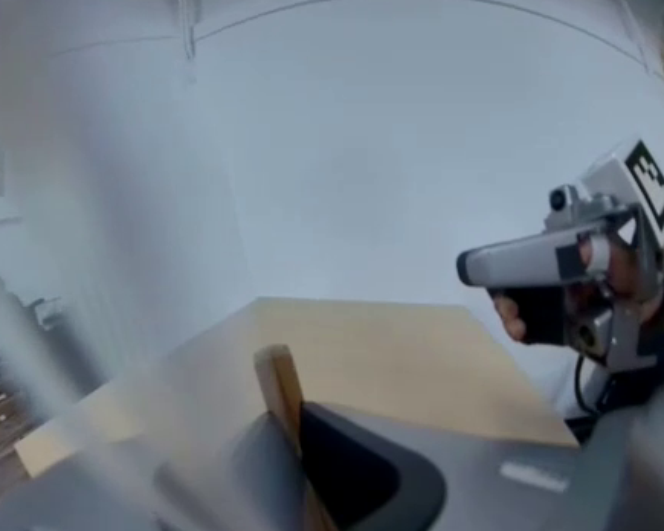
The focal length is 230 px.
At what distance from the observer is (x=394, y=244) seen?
0.91 meters

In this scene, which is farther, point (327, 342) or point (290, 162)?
point (290, 162)

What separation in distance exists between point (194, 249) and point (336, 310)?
69.6 cm

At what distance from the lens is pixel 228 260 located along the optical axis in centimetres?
101.5

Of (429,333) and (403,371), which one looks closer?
(403,371)

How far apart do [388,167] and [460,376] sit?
731mm

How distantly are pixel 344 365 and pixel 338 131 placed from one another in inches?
32.80

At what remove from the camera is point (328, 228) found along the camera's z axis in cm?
93.4

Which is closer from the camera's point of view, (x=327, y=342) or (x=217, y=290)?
(x=327, y=342)

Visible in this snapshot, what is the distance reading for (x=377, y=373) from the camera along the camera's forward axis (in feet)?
1.73

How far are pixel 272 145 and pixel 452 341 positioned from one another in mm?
974

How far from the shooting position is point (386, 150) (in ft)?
2.82

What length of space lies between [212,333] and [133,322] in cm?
40.2

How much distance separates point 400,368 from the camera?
0.55 metres

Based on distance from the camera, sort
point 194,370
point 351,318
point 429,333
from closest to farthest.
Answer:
1. point 194,370
2. point 429,333
3. point 351,318

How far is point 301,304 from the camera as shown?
0.93 metres

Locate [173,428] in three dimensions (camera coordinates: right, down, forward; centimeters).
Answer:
(-28.7, 30.8, 30.2)

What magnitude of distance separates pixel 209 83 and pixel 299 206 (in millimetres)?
776

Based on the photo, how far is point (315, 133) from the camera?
87.5cm

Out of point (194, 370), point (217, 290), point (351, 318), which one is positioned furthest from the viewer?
point (217, 290)

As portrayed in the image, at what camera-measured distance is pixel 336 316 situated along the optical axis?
821 millimetres

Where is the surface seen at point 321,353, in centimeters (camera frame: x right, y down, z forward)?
(-2.3, 23.7, 59.9)

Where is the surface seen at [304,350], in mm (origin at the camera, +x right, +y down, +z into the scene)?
(-71, 235, 609)
